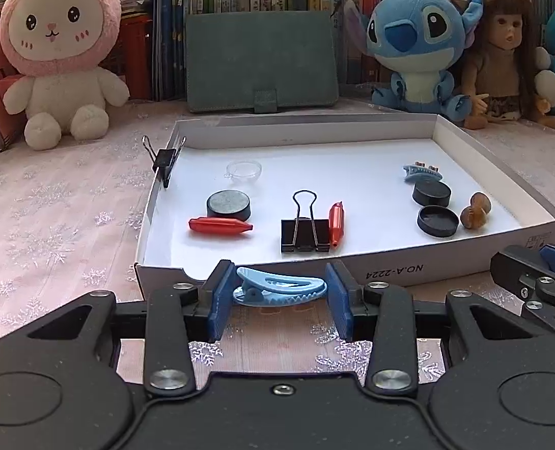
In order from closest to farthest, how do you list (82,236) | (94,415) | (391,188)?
(94,415) < (82,236) < (391,188)

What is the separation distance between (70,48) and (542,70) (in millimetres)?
699

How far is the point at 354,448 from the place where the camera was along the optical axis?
0.159 feet

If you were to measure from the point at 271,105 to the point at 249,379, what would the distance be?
48.1 cm

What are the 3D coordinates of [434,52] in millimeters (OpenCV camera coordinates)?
(210, -225, 438)

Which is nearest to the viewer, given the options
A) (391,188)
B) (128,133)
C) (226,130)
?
(391,188)

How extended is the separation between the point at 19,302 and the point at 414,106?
1.732 feet

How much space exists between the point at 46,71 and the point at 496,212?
1.709ft

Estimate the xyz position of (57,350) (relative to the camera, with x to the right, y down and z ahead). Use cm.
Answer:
(-4.5, 2.7, 6.5)

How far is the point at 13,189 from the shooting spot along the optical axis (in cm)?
31.8

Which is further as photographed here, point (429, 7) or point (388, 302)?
point (429, 7)

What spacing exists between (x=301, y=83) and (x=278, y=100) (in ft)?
0.139

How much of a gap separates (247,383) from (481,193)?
33.1 cm

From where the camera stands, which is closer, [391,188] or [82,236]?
[82,236]

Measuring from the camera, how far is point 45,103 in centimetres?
39.9

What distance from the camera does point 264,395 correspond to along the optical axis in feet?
0.199

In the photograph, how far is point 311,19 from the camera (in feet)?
1.643

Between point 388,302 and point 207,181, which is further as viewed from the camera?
point 207,181

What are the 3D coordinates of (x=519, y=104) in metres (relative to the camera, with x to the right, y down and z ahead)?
(0.397, -0.185, 0.507)

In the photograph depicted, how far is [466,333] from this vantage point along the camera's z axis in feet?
0.251

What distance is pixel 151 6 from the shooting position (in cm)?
48.0

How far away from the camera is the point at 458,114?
46.3 cm

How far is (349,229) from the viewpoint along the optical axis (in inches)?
11.10
